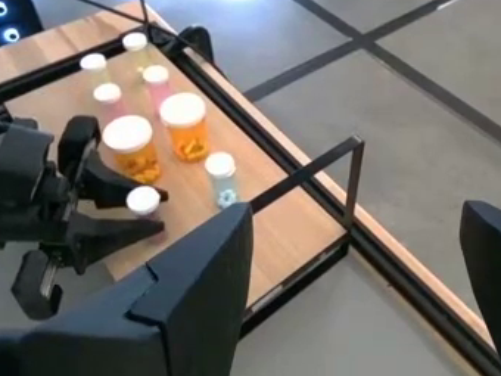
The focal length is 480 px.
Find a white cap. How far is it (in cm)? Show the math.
Pixel: (127, 133)
Endpoints: (103, 134), (152, 134)
Apparent span = 152 − 103 = 49 px
Physical span ≈ 4.7 cm
Depth = focal length × physical span ÷ apparent span = 480 × 4.7 ÷ 49 = 46.0 cm
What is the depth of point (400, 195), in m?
1.59
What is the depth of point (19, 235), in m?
0.39
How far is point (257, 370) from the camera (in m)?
0.42
